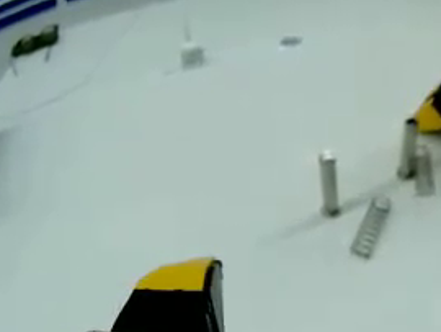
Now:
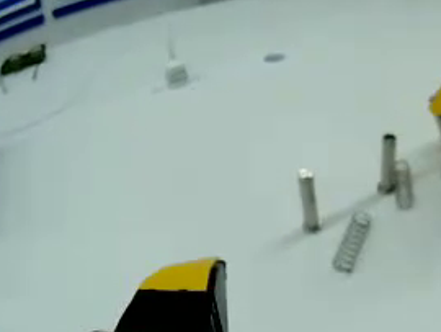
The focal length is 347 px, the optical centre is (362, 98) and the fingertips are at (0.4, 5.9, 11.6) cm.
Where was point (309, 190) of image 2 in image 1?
[330, 172]
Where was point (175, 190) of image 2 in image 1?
[188, 174]
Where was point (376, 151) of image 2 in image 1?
[398, 135]
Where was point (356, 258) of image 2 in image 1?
[374, 243]
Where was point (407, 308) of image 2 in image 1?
[425, 296]
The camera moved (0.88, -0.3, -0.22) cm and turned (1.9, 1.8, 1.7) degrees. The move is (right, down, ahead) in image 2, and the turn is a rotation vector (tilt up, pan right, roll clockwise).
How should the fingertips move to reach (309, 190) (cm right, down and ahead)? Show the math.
In image 1: (330, 172)
Lens distortion: too large to triangulate
Estimated depth ≈ 24.2 cm
Right of the camera ≈ -3.8 cm
Down from the camera ≈ 6.6 cm
Offset = (right, down, depth) - fingertips = (-3.8, 6.6, 24.2) - (0.4, 5.9, 11.6) = (-4.2, 0.7, 12.6) cm
Is that point where the fingertips would close? no
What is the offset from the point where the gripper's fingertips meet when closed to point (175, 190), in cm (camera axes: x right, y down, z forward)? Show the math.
In image 1: (188, 174)
Lens distortion: too large to triangulate
Estimated depth ≈ 29.6 cm
Right of the camera ≈ -18.3 cm
Down from the camera ≈ 9.0 cm
Offset = (right, down, depth) - fingertips = (-18.3, 9.0, 29.6) - (0.4, 5.9, 11.6) = (-18.7, 3.1, 18.0) cm
Is that point where the fingertips would close? no
